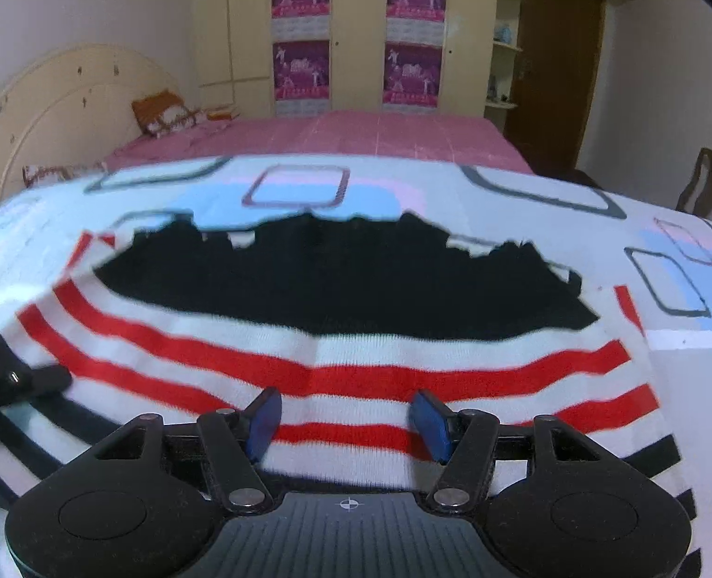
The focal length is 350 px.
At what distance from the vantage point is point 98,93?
1091 millimetres

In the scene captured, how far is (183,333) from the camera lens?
0.594 feet

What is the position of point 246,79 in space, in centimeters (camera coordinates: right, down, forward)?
(-76.0, -150.3, 206.7)

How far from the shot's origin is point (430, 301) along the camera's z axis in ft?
0.700

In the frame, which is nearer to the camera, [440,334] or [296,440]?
[296,440]

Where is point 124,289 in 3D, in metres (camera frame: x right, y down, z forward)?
(-0.169, -0.003, 0.215)

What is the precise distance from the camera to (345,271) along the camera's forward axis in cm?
24.6

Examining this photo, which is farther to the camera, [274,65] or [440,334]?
[274,65]

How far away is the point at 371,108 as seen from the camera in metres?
2.218

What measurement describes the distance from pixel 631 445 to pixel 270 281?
0.248m

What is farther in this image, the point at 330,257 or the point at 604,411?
the point at 330,257

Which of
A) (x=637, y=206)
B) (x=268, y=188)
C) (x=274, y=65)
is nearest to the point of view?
(x=268, y=188)

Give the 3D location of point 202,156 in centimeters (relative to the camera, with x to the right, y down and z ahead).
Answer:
(-64.9, -57.8, 131.7)

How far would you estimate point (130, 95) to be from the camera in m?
1.334

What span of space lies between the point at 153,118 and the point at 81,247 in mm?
1721

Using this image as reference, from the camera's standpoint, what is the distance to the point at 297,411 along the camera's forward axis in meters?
0.143

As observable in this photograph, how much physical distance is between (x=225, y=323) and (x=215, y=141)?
1.627 m

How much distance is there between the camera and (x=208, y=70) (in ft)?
6.529

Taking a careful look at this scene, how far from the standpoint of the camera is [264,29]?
1.830 meters

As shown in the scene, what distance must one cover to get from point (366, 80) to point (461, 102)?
684mm

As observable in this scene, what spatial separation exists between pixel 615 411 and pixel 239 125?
2024mm

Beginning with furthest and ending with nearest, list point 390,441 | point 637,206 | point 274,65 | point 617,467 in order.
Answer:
point 274,65
point 637,206
point 390,441
point 617,467

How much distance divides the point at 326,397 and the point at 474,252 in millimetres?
173
